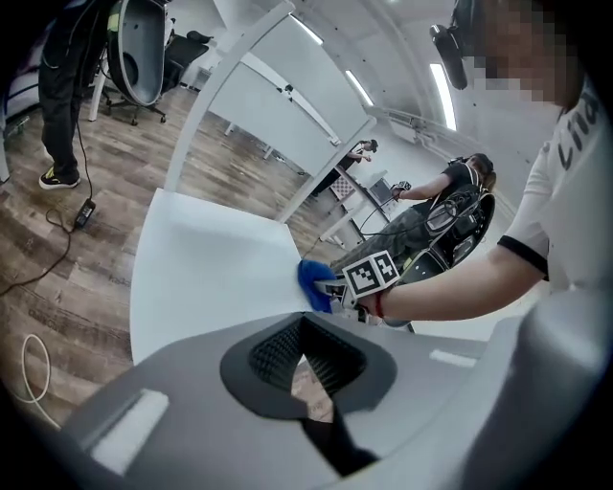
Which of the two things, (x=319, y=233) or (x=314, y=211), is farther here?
(x=314, y=211)

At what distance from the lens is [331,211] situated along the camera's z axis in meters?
2.98

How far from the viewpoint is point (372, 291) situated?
0.23 meters

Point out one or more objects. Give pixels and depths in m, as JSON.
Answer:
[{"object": "seat", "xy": [206, 269], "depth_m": 0.229}, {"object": "cloth", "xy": [308, 287], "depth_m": 0.368}]

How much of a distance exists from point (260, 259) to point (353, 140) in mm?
409

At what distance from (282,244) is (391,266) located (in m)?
0.29

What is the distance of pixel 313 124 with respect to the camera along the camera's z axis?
10.88 inches

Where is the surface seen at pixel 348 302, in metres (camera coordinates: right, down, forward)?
(0.095, 0.122, 0.269)

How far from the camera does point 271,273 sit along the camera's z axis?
337 mm

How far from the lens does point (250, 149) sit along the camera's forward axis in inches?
82.06

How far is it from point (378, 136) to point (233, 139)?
467.4cm

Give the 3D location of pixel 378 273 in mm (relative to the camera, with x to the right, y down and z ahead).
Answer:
(136, 54, 231)

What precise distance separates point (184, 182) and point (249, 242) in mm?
925

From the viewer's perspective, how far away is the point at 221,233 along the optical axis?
0.30 meters

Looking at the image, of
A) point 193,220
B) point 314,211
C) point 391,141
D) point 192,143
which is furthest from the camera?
point 391,141

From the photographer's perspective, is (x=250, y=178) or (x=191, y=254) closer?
(x=191, y=254)

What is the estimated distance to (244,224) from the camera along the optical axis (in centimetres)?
36.5

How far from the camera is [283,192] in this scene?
1872 millimetres
